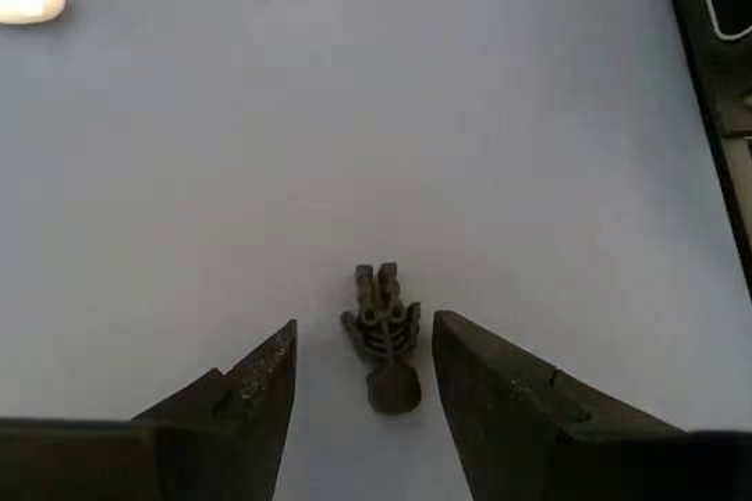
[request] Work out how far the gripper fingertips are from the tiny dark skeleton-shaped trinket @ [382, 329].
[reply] 0.7 centimetres
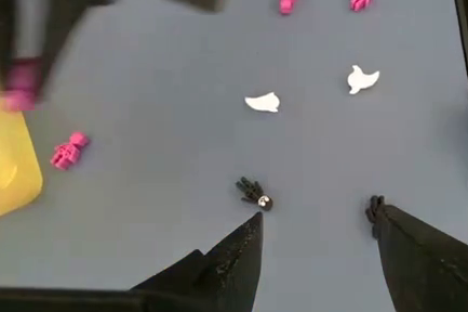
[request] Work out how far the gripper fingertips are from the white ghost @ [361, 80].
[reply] 25.1 centimetres
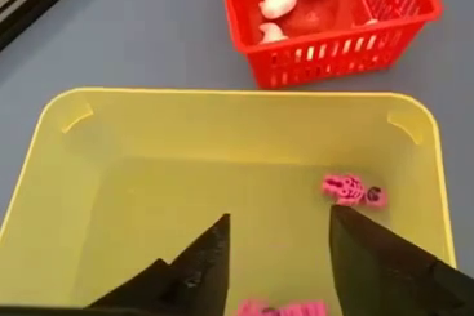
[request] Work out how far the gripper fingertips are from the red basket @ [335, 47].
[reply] 15.8 centimetres
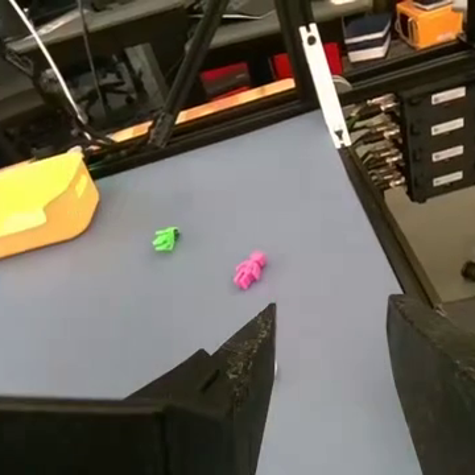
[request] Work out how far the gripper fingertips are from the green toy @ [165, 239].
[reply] 32.2 centimetres
